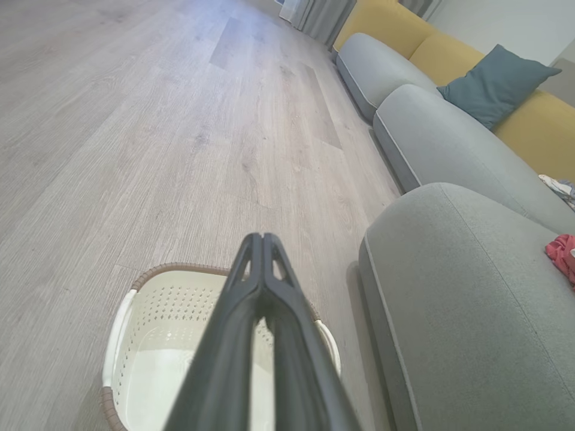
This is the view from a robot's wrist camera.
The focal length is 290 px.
1. What's nearer the camera in this picture, the seat at pixel (x=457, y=310) or the teal cushion at pixel (x=493, y=84)?
The seat.
2. What's nearer the camera in this picture, the spot at (x=440, y=191) or the basket at pixel (x=118, y=323)?
The basket at pixel (x=118, y=323).
3. What's nearer the camera in this picture, the spot at (x=423, y=180) or the spot at (x=398, y=219)?
The spot at (x=398, y=219).
